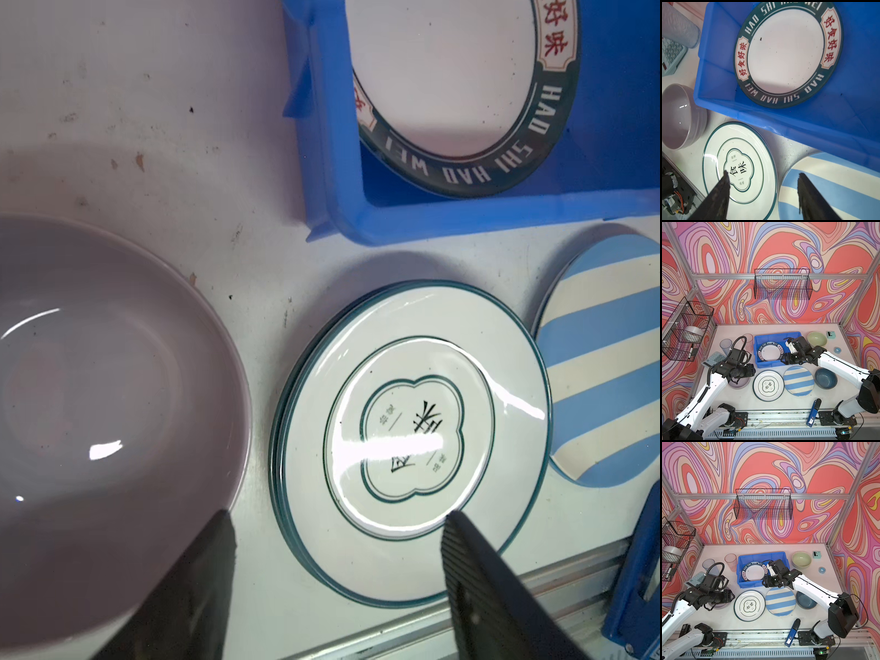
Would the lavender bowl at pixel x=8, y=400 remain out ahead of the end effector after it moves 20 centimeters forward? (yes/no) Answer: No
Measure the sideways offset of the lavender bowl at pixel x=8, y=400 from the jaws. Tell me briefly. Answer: Maybe 16.3 centimeters to the left.
